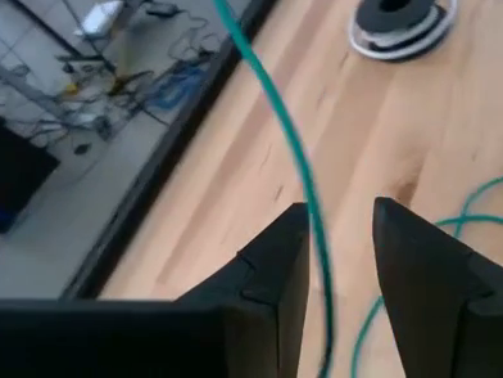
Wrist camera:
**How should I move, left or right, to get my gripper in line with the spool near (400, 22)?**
right

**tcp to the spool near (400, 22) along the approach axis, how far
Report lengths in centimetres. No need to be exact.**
22cm

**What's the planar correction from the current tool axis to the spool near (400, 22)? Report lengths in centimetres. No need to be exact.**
right 6cm / up 4cm

